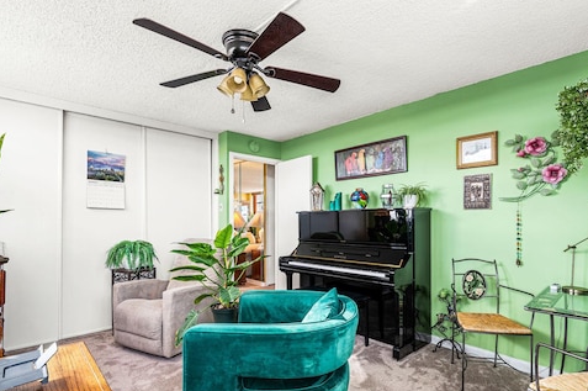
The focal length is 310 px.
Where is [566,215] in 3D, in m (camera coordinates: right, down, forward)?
(2.11, 0.16, 2.29)

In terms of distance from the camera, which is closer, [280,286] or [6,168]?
[6,168]

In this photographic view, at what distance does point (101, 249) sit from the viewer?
3661mm

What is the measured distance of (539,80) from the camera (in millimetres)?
2489

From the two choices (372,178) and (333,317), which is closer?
(333,317)

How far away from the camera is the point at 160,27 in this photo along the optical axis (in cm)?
166

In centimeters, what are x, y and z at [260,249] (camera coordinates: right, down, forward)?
(-63, 108, 609)

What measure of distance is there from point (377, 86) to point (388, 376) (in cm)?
254

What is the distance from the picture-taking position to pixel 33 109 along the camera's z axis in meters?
3.37

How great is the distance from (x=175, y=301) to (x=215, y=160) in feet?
7.74

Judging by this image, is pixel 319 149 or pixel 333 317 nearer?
pixel 333 317

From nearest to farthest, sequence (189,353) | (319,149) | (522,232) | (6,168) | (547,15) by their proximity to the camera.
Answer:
(189,353), (547,15), (522,232), (6,168), (319,149)

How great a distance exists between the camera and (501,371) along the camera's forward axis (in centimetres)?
235

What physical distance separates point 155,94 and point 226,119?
90 cm

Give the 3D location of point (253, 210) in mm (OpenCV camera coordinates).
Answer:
(-1067, 434, 8542)

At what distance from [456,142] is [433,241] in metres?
0.99

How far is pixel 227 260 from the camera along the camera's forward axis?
8.36ft

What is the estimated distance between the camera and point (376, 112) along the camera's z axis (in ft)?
12.2

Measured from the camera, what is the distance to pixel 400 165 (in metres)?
3.42

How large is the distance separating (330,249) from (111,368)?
2.26 m

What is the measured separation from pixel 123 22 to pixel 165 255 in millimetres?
2765

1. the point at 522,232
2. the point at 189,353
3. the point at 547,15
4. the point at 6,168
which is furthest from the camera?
the point at 6,168

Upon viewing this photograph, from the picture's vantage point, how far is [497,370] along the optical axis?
2.37m
